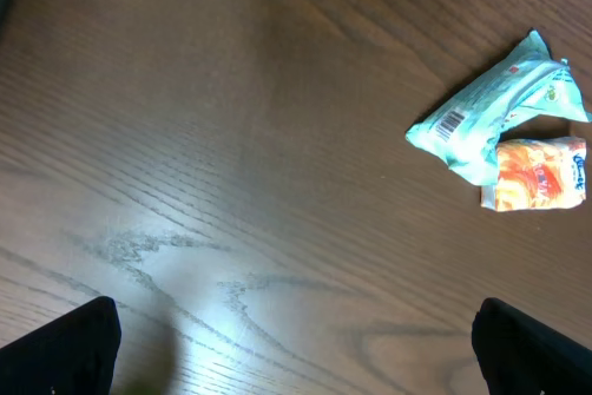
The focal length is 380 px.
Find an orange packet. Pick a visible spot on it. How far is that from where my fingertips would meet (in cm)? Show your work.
Where the fingertips would meet: at (291, 319), depth ≈ 9.5 cm
Orange packet: at (537, 173), depth ≈ 29.0 cm
Forward = object depth − fingertip depth = 29.0 − 9.5 = 19.5 cm
Right of the fingertips ≈ 18.5 cm
Down from the fingertips ≈ -4.1 cm
Total distance = √(forward² + right² + down²) = √(19.5² + 18.5² + (-4.1)²) = 27.2 cm
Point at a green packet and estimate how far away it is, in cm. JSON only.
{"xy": [500, 104], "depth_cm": 26.6}
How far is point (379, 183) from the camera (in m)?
0.307
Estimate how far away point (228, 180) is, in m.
0.292
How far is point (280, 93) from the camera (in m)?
0.285
